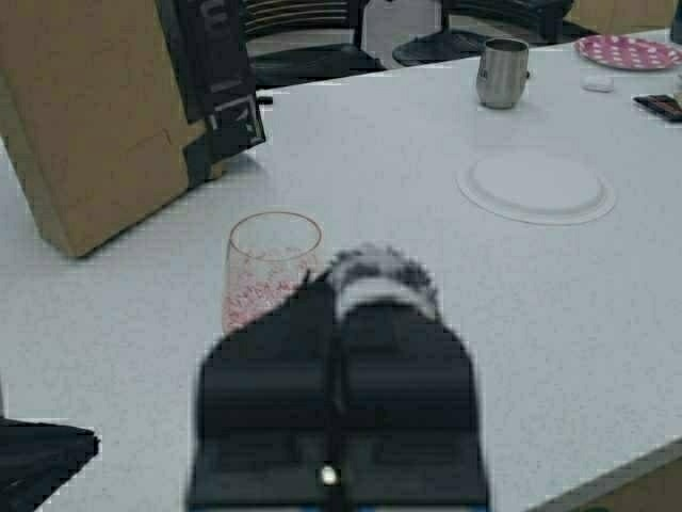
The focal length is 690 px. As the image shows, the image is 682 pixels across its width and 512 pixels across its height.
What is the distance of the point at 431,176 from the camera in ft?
3.22

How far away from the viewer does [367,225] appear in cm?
87.0

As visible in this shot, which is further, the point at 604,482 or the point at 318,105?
the point at 318,105

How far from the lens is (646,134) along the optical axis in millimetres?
1121

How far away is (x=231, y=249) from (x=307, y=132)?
0.67 m

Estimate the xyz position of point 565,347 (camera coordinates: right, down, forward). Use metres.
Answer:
(0.198, 0.105, 0.687)

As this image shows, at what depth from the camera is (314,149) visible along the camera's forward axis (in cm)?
104.6

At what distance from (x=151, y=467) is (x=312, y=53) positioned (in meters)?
1.85

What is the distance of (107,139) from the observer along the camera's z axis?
2.546ft

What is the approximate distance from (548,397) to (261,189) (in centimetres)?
49.1

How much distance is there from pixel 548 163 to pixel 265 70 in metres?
1.29

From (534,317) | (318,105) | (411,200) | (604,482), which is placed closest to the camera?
(604,482)

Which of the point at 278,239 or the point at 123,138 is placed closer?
the point at 278,239

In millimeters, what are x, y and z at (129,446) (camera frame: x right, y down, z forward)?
(-200, 170, 572)

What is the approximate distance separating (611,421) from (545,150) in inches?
21.52

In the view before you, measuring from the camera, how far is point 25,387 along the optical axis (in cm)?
62.4

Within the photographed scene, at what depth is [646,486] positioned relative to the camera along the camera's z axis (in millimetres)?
678

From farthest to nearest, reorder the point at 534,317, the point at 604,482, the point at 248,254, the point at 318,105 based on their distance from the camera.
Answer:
the point at 318,105, the point at 534,317, the point at 604,482, the point at 248,254

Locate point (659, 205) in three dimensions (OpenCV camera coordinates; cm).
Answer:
(39.5, -5.2, 92.7)

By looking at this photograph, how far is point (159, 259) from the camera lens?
31.37 inches

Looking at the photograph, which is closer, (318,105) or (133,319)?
(133,319)

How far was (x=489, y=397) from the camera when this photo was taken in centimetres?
62.8

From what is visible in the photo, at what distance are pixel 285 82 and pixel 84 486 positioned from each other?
1664mm
